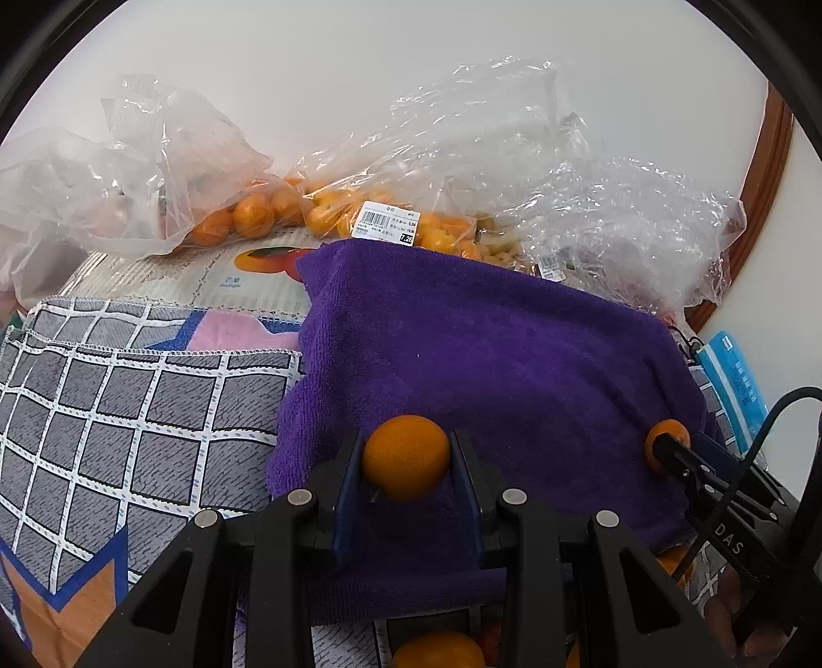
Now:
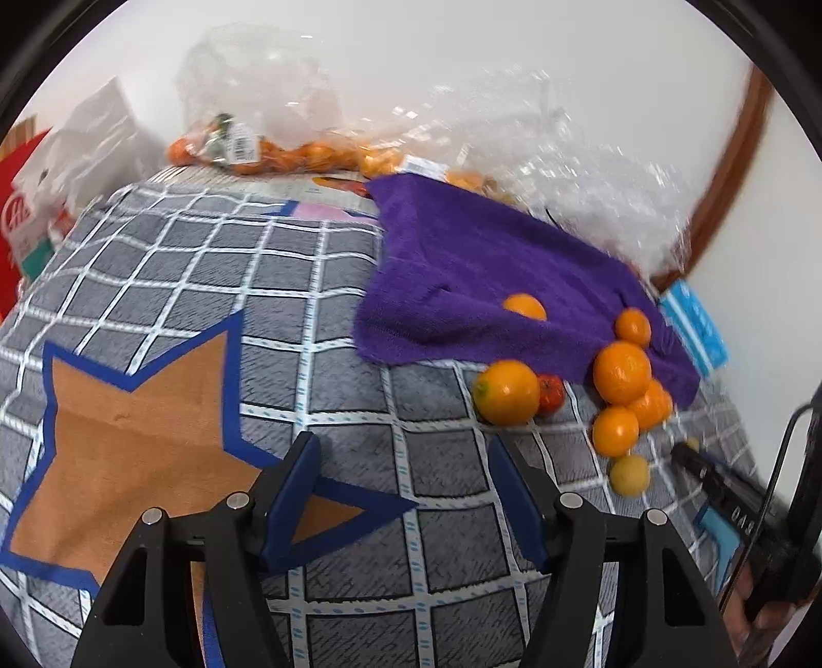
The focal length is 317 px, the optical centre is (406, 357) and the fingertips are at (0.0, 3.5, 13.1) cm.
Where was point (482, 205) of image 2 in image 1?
[463, 273]
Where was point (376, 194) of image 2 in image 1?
[308, 282]
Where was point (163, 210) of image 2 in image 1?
[64, 342]
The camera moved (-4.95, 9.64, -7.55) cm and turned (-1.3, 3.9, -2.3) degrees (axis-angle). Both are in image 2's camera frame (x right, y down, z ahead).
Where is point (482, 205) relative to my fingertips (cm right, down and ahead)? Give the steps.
Match in image 1: (463, 273)
Lens distortion: too large to triangulate
Depth by eye ≈ 29.8 cm
Right of the camera ≈ 8.0 cm
Down from the camera ≈ -15.9 cm
Offset = (right, down, depth) − fingertips = (8.0, -15.9, 29.8) − (0.0, 3.5, 13.1) = (8.0, -19.4, 16.7) cm
Between the fingers? no
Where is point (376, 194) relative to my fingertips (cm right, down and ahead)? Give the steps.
Match in image 1: (308, 282)
Lens distortion: large, but it has little effect on this depth
Without the rotation = (308, 282) rotated by (1.3, -3.9, 2.3) degrees = (287, 268)
Shift in x = 287 − 376 = -89 px
Pixels from centre = 287 − 406 = -119 px
Depth = (focal length × move right − pixels from centre × move ahead) / shift = (317 × (-4.95) − (-119) × (-7.55)) / (-89) = (-1569.15 − 898.45) / (-89) = -2467.6 / (-89) = 27.7 cm
Right of the camera ≈ -2.9 cm
Down from the camera ≈ -15.7 cm
Offset = (right, down, depth) − fingertips = (-2.9, -15.7, 27.7) − (0.0, 3.5, 13.1) = (-2.9, -19.2, 14.6) cm
Between the fingers? no
